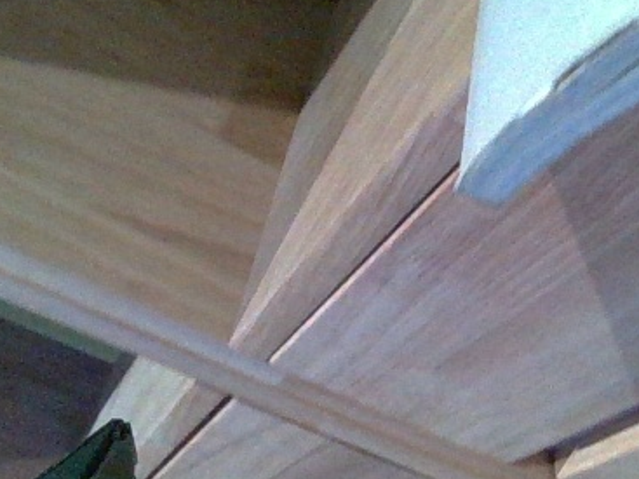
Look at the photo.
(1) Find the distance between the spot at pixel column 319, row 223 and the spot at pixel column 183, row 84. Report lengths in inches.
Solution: ~6.6 in
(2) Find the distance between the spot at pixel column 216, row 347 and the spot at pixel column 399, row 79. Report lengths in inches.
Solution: ~5.4 in
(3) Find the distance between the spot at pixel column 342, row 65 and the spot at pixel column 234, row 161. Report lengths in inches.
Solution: ~2.9 in
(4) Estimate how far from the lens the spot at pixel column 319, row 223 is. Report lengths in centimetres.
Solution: 24.7 cm, roughly.
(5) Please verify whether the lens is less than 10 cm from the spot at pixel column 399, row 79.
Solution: No
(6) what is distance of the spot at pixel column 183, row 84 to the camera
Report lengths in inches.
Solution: About 14.9 in from the camera.
